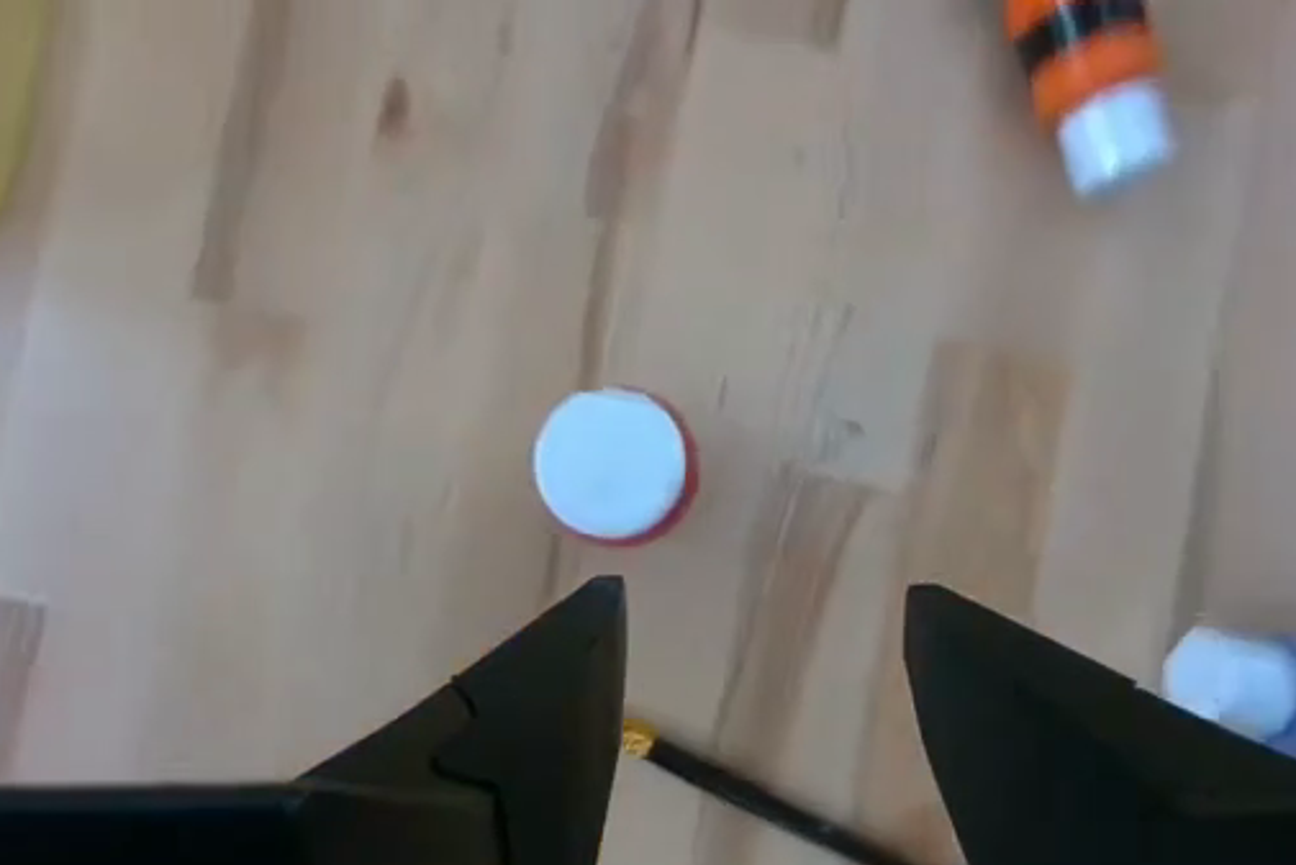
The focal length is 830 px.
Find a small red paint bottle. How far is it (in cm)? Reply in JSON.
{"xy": [614, 468], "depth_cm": 14.5}
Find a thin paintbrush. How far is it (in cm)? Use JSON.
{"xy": [819, 835], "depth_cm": 24.1}
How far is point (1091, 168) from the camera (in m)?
0.232
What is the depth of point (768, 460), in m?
0.246
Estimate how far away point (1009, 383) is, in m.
0.249
